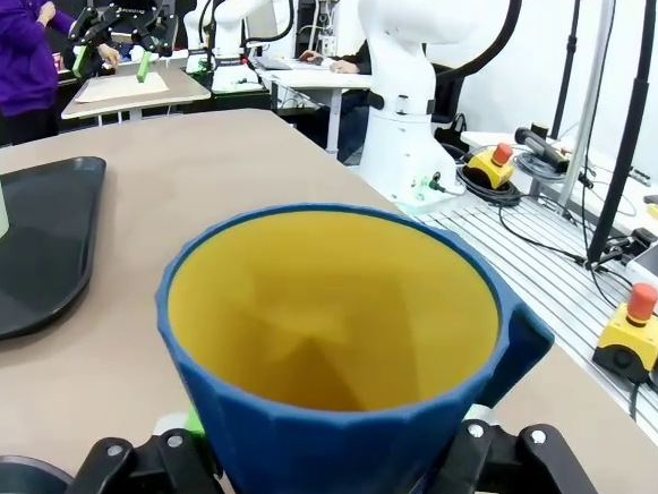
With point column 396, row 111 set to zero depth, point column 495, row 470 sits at -564 millimeters.
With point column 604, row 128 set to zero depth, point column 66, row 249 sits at -1443 millimeters.
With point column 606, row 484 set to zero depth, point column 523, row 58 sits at 2069 millimeters.
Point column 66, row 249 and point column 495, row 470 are 331 millimeters apart.
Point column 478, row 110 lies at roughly 2736 millimeters from the camera.
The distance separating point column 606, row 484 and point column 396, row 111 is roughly 610 millimeters.
